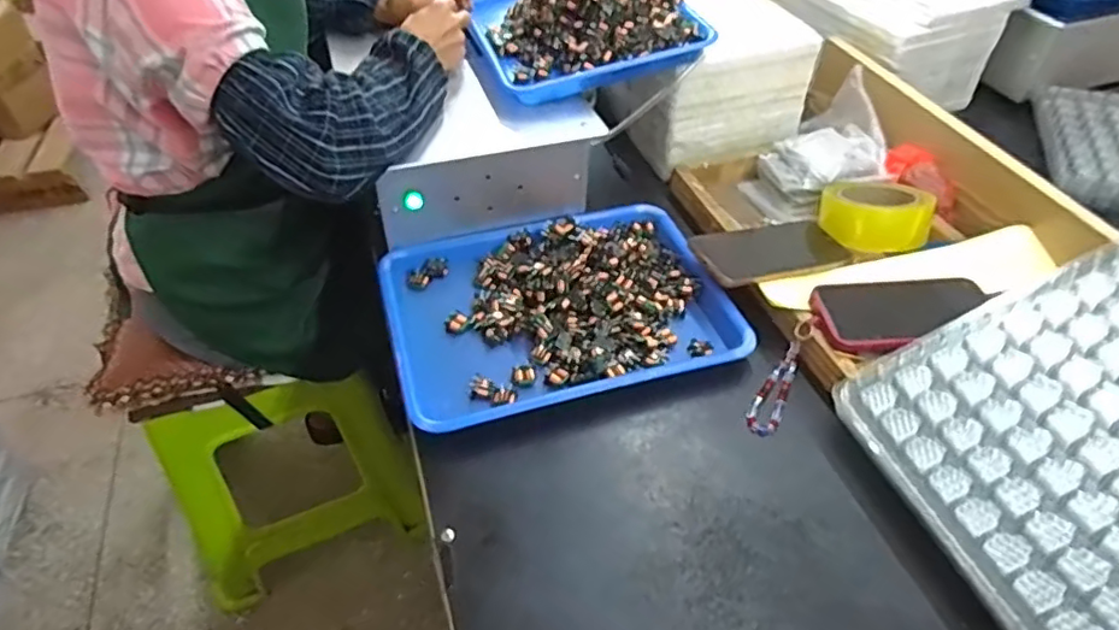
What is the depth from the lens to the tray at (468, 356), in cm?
68.4
